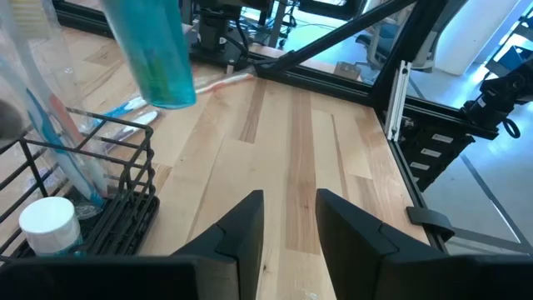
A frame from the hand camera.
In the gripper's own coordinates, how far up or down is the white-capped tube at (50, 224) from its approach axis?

down by 2.6 cm

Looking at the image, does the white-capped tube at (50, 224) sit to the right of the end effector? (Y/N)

N

